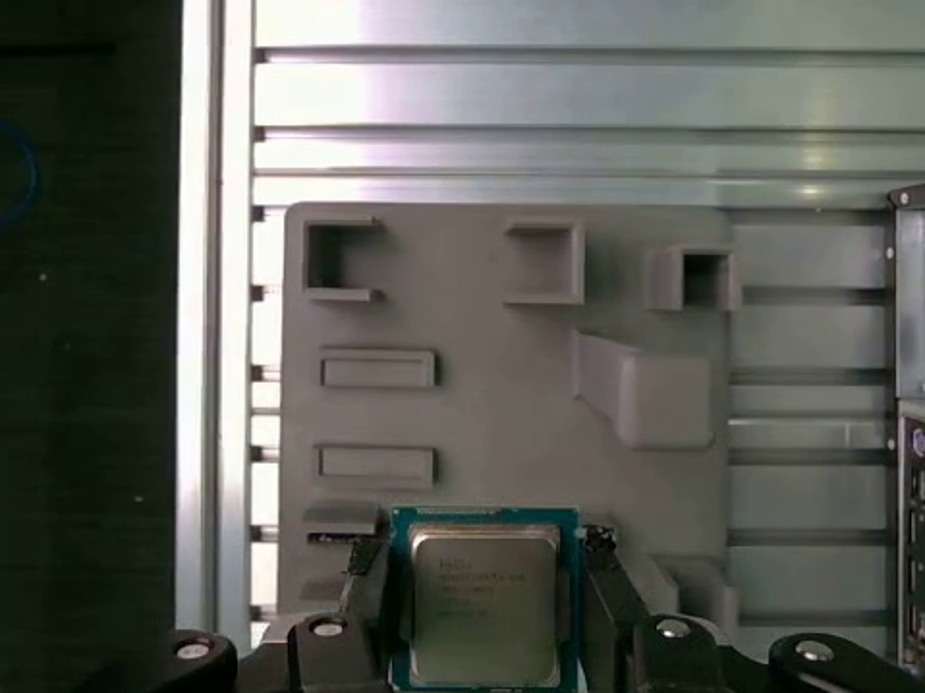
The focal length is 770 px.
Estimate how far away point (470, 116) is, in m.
0.381
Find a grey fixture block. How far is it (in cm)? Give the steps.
Location: (653, 396)
Endpoints: (643, 350), (643, 448)
Apparent size = 448 - 350 = 98 px
True size: about 3.0 cm
Depth = focal length * true size / apparent size = 770 * 3.0 / 98 = 23.6 cm
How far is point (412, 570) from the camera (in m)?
0.149
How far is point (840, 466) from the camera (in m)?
0.375
